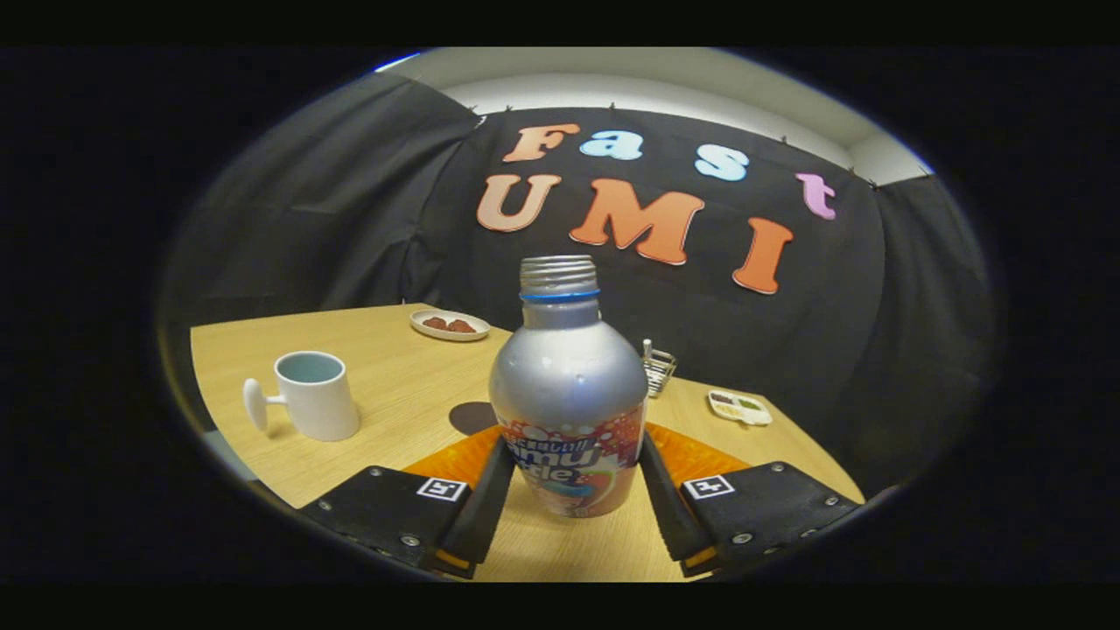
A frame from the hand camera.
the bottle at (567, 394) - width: 2.4 in
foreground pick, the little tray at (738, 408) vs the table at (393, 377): the table
